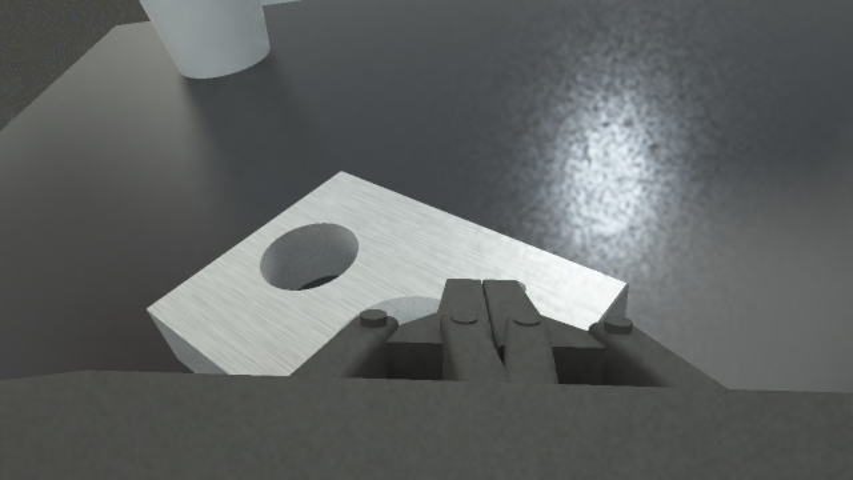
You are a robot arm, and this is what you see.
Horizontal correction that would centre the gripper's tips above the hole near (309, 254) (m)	0.065
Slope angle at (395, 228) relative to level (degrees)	0
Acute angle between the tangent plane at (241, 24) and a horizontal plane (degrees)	83
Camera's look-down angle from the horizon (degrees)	40
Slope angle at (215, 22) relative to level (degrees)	83
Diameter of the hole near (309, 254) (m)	0.030
